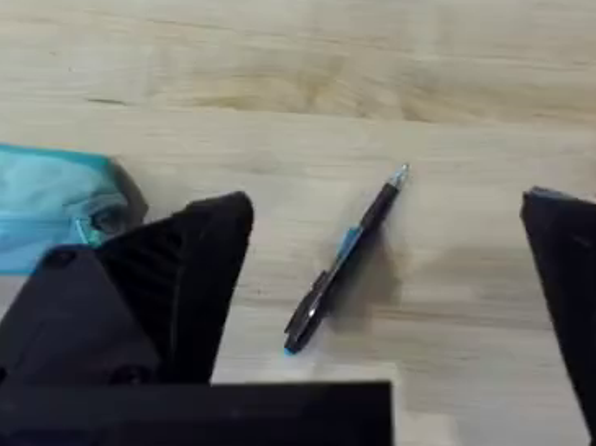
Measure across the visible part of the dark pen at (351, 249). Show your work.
Actual span ≈ 14.4 cm
Edge pixels: (286, 348), (407, 166)
Span in the image = √((407 - 286)² + (348 - 166)²) = 219 px
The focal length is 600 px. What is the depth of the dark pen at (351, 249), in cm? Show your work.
Depth = focal length × actual span / span in the image = 600 × 14.4 / 219 = 39.5 cm
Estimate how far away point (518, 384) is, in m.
0.381
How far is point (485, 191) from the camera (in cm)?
40.8
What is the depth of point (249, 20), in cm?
44.2
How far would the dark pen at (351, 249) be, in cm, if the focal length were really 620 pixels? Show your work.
Depth = focal length × actual span / span in the image = 620 × 14.4 / 219 = 40.8 cm
